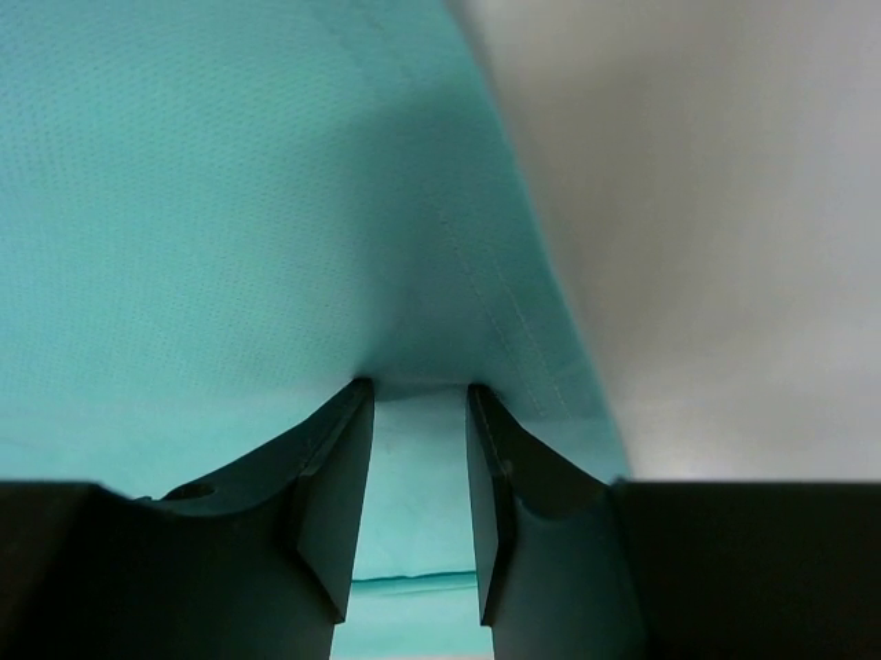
Distance from the end of the fingers to the teal cloth at (264, 205), please. In m, please. Roughly is fine. Leave out the unit. 0.07
